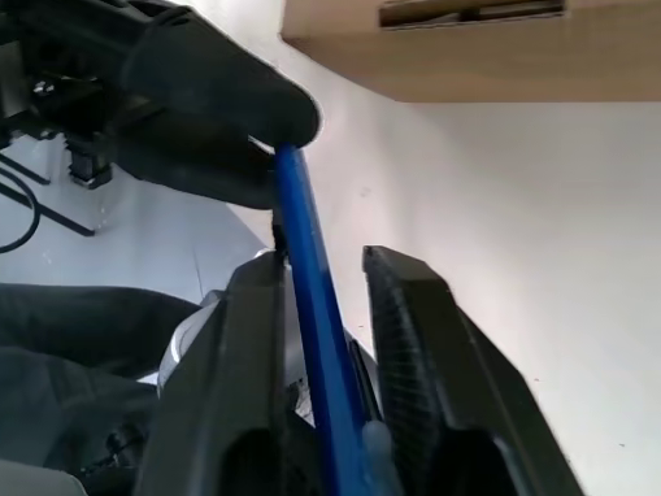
Tell me how far it is between point (105, 152) and point (562, 270). Give it in cm.
Answer:
13.7 cm.
How far is point (461, 96) located from point (514, 173), in cm?
Answer:
2.9 cm.
how far away is point (57, 404) from the camera in this shot
Give it in cm.
Answer:
53.5 cm.
Need depth of point (514, 173) from the camera. Give it in cm.
Answer:
15.6 cm.
what is distance of point (604, 152) to the camera
Give it in cm.
Answer:
14.0 cm.
In this photo, does point (562, 270) lie less than 30 cm from the point the shot was taken from? Answer yes or no.
Answer:
Yes.
depth from camera for point (105, 152)
Give it in cm.
Answer:
14.3 cm.
Find the depth of point (461, 96). Give it in cm.
Answer:
15.7 cm.
